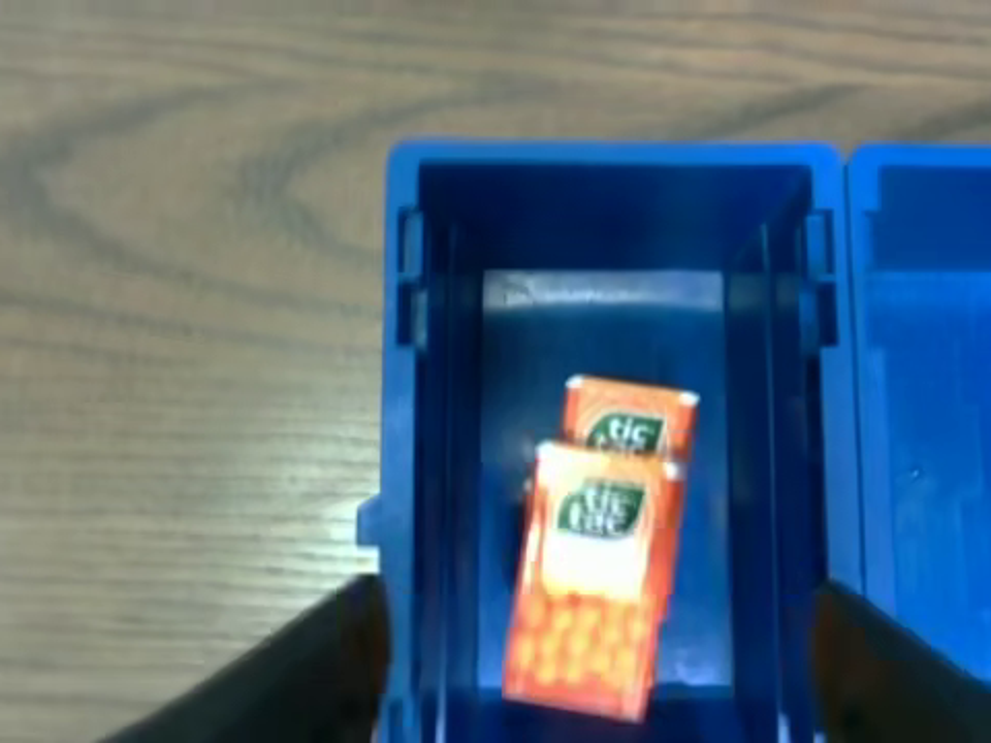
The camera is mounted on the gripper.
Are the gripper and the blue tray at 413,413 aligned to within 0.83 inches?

Nope.

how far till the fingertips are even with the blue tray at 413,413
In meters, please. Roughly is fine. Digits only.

0.05

